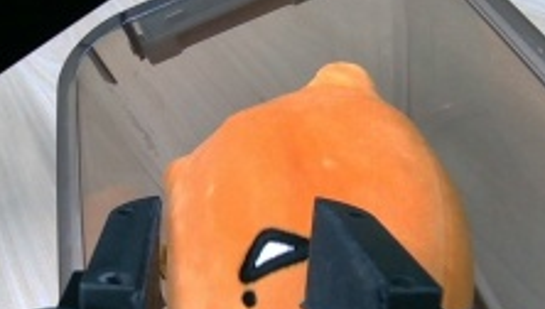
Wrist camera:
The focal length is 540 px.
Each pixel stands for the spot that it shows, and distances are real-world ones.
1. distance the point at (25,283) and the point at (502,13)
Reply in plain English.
The point at (502,13) lies at a distance from the point at (25,283) of about 29.9 centimeters.
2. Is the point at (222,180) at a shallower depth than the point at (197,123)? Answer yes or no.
yes
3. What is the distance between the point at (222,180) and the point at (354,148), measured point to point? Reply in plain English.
The Euclidean distance from the point at (222,180) to the point at (354,148) measures 5.0 centimeters.
